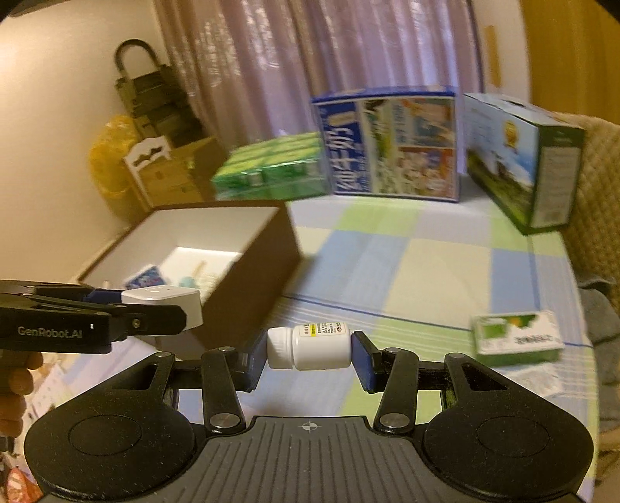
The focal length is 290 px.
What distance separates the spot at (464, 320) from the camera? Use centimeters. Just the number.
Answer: 33.1
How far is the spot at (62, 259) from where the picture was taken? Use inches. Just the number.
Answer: 48.3
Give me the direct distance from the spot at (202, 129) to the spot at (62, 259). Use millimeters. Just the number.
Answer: 1325
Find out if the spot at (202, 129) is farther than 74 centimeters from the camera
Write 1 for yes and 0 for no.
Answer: 1
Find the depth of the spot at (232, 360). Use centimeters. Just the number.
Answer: 9.8
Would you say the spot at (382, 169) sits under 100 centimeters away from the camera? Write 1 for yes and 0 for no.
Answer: 1
